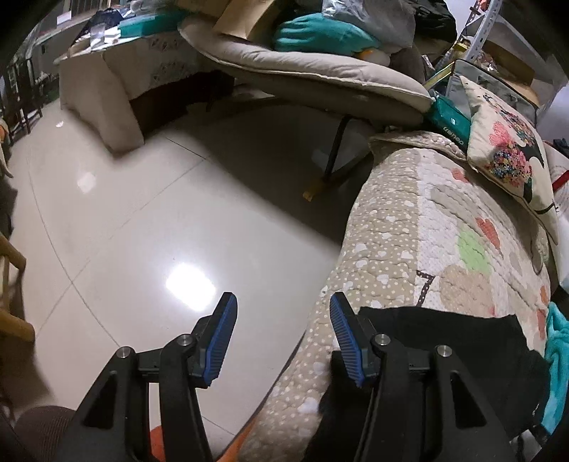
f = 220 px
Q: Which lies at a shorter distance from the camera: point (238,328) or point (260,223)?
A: point (238,328)
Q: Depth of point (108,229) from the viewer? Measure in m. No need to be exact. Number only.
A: 0.48
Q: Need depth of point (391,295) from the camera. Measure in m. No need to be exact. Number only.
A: 0.19
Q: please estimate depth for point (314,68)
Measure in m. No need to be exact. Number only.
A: 0.32
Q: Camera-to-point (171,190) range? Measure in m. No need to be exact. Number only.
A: 0.60
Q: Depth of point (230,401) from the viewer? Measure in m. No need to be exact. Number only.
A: 0.37
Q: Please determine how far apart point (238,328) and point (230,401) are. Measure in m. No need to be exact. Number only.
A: 0.17
